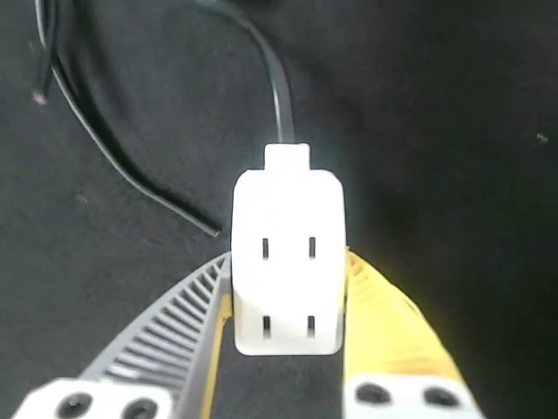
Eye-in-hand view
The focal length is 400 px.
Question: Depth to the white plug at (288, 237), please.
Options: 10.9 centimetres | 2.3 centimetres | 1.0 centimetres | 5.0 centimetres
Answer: 10.9 centimetres

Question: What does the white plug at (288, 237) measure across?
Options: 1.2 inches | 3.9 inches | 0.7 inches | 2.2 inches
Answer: 1.2 inches

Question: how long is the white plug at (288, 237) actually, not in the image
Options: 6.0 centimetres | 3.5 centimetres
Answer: 6.0 centimetres

